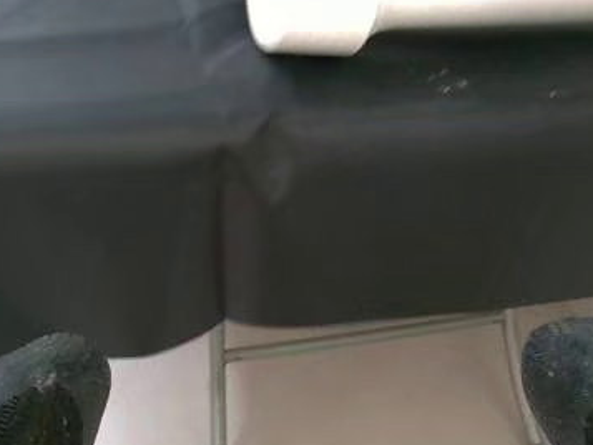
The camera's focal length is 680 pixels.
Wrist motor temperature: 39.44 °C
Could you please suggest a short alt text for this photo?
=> Gripper view of a dark-covered surface with a pale object
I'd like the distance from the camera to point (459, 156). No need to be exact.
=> 0.30 meters
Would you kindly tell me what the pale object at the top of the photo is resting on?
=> A dark, draped cover
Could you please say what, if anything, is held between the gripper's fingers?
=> Nothing
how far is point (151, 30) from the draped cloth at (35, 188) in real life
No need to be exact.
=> 0.09 meters
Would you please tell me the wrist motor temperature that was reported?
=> 39.44 °C
